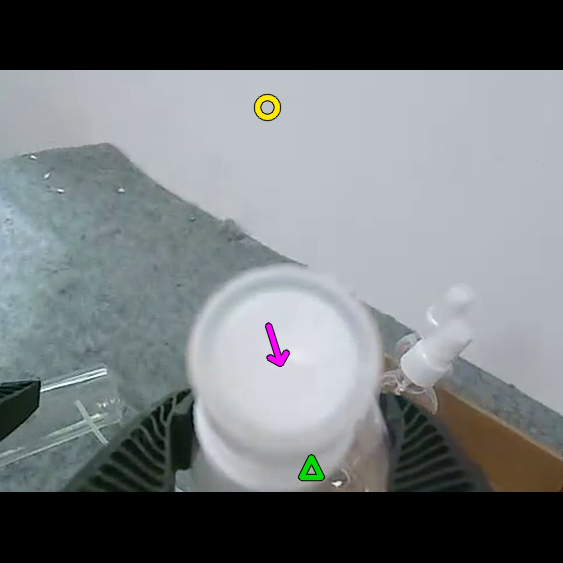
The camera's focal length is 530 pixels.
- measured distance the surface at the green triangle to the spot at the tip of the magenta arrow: 2 cm
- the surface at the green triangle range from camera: 10 cm
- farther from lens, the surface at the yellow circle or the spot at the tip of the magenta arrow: the surface at the yellow circle
